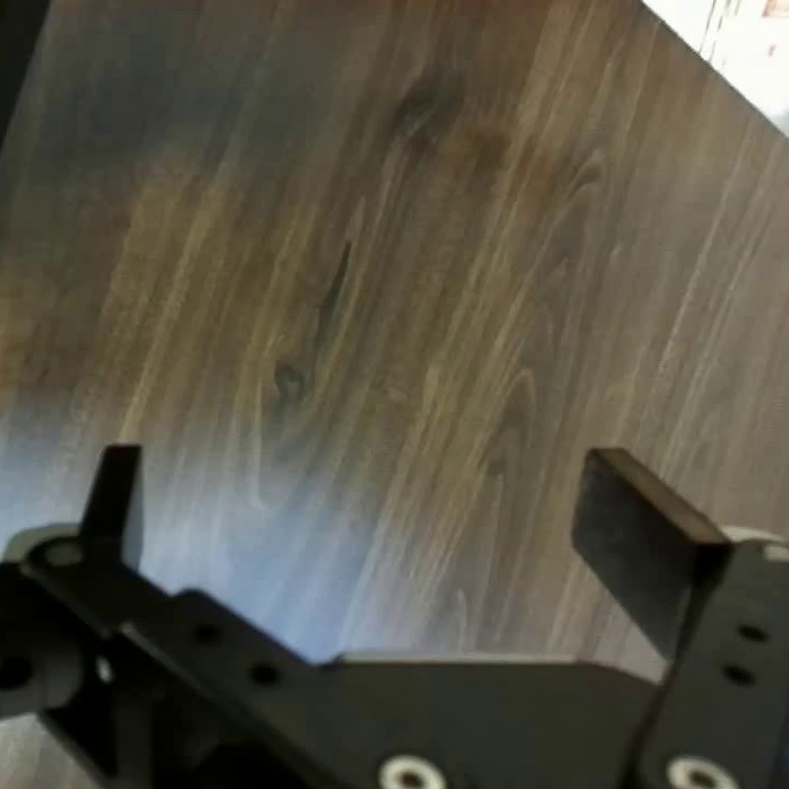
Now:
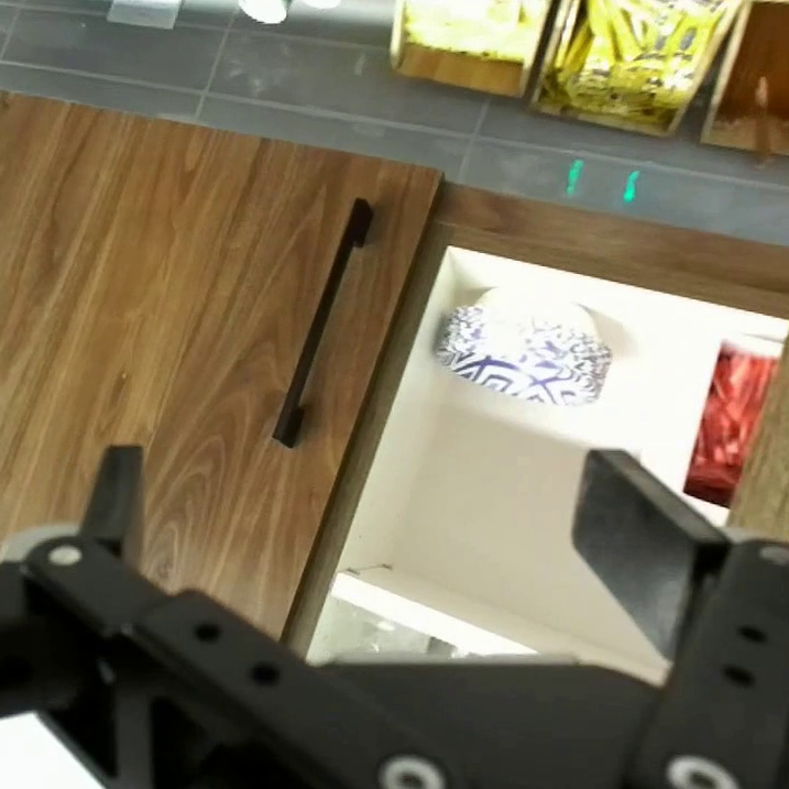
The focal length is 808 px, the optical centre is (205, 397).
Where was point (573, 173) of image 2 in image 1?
hidden
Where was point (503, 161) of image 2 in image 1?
hidden
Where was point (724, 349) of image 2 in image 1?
hidden
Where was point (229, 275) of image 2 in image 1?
out of view
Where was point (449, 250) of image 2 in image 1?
hidden
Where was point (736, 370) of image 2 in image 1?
hidden
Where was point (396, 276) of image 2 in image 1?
hidden
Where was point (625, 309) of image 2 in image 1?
hidden
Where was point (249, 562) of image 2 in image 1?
out of view
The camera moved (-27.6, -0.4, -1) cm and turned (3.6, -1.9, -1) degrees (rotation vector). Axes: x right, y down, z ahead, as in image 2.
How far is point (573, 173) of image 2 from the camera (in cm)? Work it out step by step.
In image 1: hidden, so can't triangulate
Estimated depth ≈ 98.0 cm
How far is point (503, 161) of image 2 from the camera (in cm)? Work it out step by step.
In image 1: hidden, so can't triangulate
Estimated depth ≈ 102.1 cm
